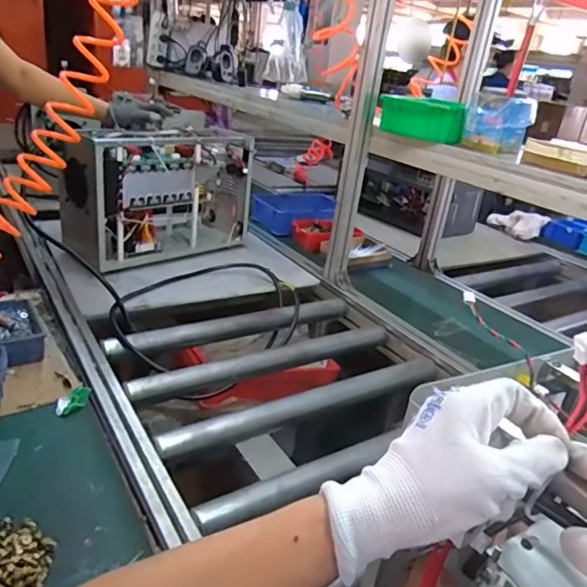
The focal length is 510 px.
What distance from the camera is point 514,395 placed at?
0.981 feet

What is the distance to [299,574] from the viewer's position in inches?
10.40

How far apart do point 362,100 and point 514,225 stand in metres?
1.120

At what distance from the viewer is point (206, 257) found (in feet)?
4.554

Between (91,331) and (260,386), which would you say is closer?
(91,331)

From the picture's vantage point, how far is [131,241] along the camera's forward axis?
128.5cm

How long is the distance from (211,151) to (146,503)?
1.006m

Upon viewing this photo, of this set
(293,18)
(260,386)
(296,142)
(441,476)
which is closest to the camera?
(441,476)

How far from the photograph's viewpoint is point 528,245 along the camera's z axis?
196.4 cm

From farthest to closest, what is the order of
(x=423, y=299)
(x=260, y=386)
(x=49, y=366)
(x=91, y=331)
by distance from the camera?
(x=423, y=299)
(x=260, y=386)
(x=91, y=331)
(x=49, y=366)

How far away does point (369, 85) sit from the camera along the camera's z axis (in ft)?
3.792

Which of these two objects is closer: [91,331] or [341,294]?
[91,331]

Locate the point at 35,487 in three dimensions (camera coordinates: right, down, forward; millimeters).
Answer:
(-305, 230, 605)

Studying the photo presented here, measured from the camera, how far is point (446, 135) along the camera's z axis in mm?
1040

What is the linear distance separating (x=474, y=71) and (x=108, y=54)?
1.478 metres

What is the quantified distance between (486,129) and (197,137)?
2.353 ft

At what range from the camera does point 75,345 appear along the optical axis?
922 mm

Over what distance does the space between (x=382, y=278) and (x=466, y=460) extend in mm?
1208

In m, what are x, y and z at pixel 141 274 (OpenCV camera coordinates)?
(-0.370, -0.045, 1.240)

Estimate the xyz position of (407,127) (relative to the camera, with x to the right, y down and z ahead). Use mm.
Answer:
(243, -354, 1090)

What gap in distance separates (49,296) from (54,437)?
0.459 meters

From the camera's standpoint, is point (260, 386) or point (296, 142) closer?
point (260, 386)

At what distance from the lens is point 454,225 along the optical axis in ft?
6.137
